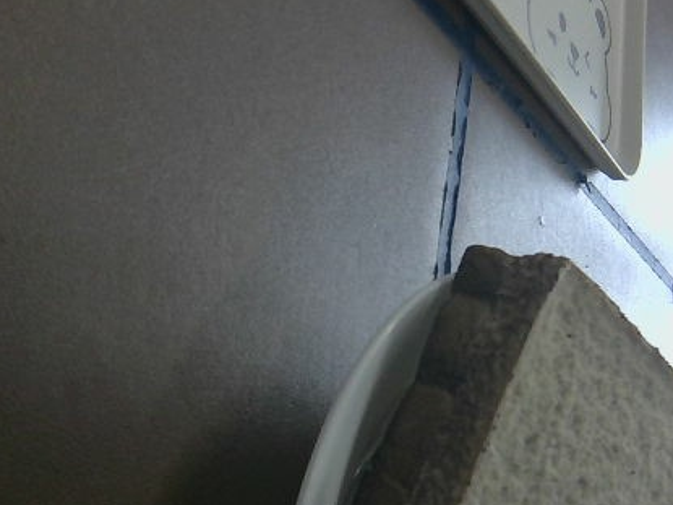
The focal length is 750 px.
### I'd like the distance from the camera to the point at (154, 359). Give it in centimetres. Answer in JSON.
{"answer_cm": 16.7}

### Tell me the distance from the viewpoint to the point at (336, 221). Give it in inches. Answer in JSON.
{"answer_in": 8.8}

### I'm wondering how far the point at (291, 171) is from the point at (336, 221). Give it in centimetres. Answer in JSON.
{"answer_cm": 2.3}

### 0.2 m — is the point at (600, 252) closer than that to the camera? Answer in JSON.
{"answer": false}

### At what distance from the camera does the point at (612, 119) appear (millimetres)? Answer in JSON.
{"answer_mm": 423}

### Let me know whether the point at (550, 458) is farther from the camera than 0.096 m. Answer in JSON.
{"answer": true}

